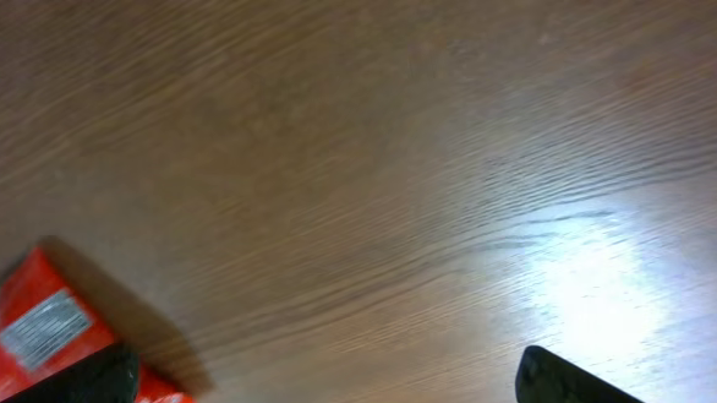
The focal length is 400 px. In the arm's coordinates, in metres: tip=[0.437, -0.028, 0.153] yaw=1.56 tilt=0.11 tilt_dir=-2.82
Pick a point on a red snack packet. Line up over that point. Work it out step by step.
Red snack packet: pixel (33, 330)
Where the gripper would land: (336, 193)
Offset right in the picture ≈ -0.193 m
Offset up in the picture ≈ -0.086 m
Picture right, in the arm's axes = (cos(yaw), sin(yaw)) = (cos(1.56), sin(1.56)) = (0.011, 1.000)
Picture up, in the arm's axes = (-sin(yaw), cos(yaw)) = (-1.000, 0.011)
Move = offset right × picture right + offset up × picture up = -0.193 × (0.011, 1.000) + (-0.086) × (-1.000, 0.011) = (0.084, -0.194) m
Goal = tip + move = (0.437, -0.028) + (0.084, -0.194) = (0.521, -0.222) m
Distance to move = √(0.084² + (-0.194)²) = 0.211 m
Lined up before the move (within 0.02 m)? 0.211 ≥ 0.02, so no
